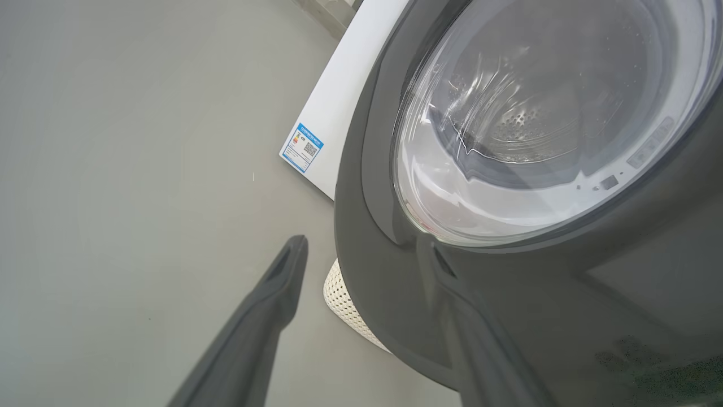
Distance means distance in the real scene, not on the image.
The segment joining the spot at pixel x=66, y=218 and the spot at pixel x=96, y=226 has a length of 47 millimeters.
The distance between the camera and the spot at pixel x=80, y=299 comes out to 398 millimeters.
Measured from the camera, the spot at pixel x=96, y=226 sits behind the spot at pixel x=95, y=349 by 89 millimeters.
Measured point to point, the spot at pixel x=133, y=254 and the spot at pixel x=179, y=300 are 116 millimeters apart.
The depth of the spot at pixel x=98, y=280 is 422 millimeters.
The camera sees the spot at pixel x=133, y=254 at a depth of 467 millimeters.
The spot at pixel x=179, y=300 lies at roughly 459 millimeters from the camera.
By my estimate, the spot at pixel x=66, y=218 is 446 millimeters from the camera.
